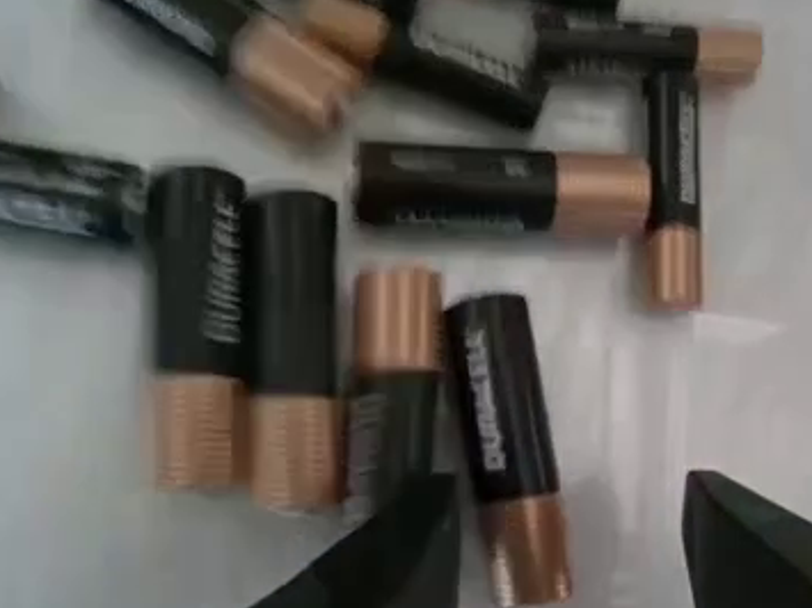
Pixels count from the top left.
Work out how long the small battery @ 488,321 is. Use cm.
Approximately 4.7 cm.

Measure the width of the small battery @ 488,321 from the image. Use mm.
Approximately 13 mm.

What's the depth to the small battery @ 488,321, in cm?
Approximately 11.4 cm.

